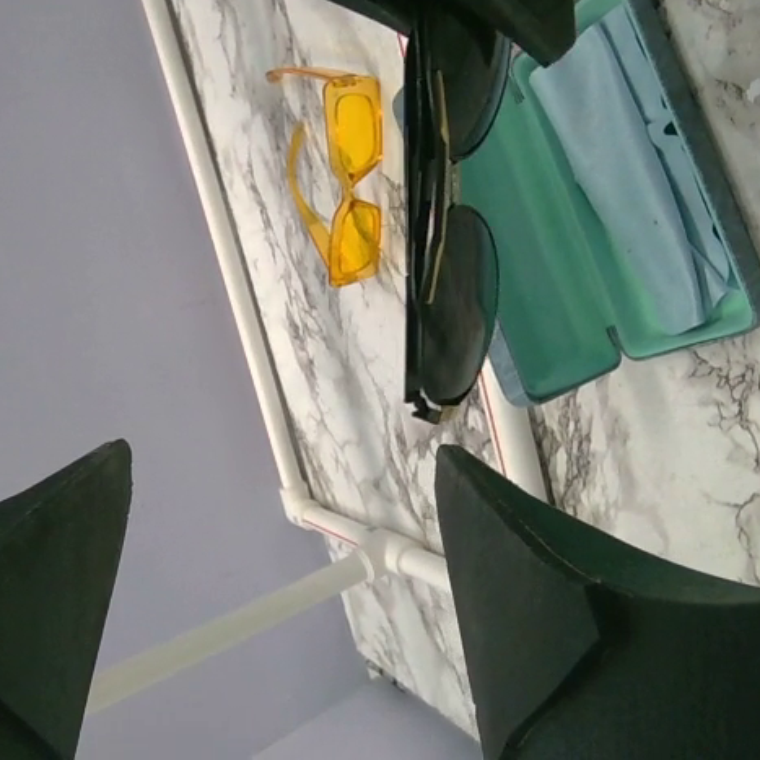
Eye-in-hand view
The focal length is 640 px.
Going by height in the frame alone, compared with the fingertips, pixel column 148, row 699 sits lower.
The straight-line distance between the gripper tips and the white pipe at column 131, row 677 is 408 mm.
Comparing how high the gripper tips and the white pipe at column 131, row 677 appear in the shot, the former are higher.
